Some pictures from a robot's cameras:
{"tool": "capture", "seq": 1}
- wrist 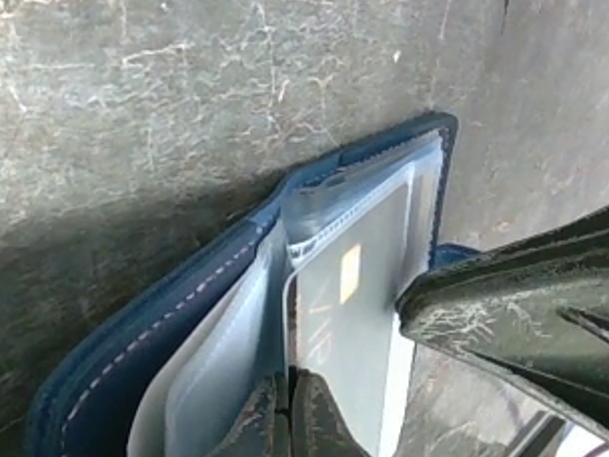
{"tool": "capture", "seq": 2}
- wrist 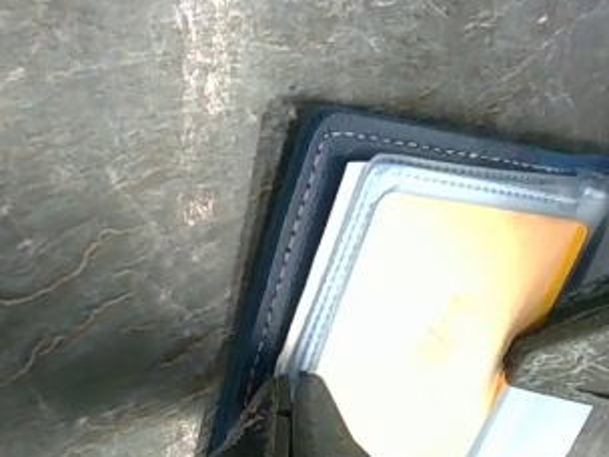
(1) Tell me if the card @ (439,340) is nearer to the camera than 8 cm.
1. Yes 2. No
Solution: 2.
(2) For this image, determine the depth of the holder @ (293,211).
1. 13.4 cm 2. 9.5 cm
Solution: 1.
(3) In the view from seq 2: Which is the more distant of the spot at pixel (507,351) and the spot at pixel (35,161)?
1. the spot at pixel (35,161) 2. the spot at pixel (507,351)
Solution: 2.
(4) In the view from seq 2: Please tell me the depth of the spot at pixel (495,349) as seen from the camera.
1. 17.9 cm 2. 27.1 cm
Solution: 1.
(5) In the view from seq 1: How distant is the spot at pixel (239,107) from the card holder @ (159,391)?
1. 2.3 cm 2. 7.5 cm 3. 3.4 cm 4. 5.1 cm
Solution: 4.
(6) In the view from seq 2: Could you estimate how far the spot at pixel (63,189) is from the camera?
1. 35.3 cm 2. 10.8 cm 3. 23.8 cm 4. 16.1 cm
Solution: 2.
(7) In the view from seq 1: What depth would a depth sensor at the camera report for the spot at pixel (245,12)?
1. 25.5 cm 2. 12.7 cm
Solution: 2.
